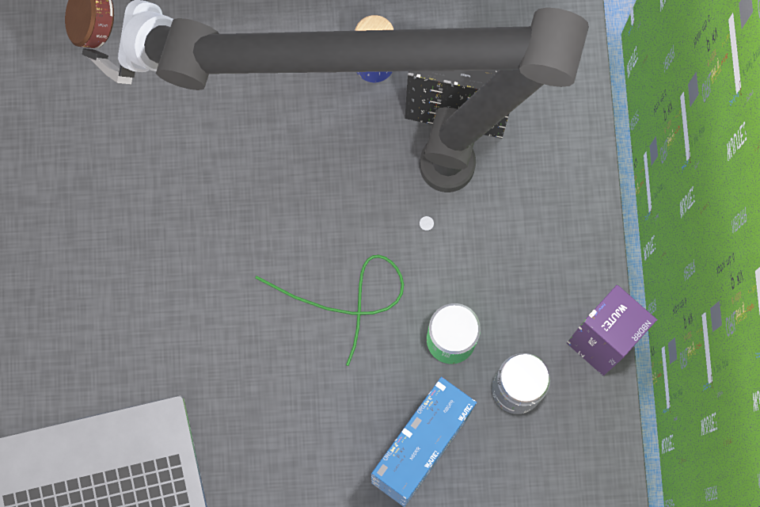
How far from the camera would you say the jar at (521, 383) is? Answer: 2.24 meters
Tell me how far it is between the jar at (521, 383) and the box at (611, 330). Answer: 0.15 meters
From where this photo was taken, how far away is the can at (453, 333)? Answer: 2.28 meters
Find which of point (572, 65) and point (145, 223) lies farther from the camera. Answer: Point (145, 223)
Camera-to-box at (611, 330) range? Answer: 2.19 meters
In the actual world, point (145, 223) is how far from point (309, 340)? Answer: 0.31 meters
